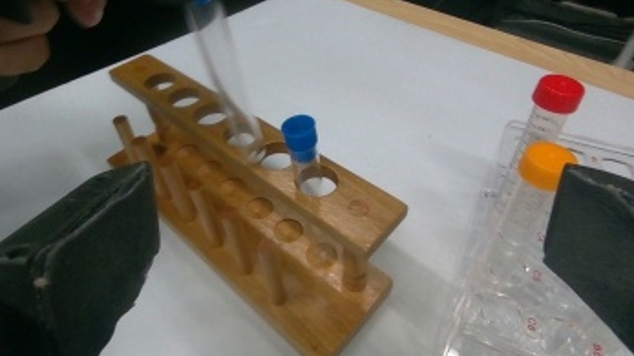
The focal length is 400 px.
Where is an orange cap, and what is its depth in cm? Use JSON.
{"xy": [545, 159], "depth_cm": 16.6}
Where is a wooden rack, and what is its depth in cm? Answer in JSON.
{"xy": [287, 241], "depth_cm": 26.6}
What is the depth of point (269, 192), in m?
0.22
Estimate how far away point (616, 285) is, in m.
0.07
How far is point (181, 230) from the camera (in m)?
0.28
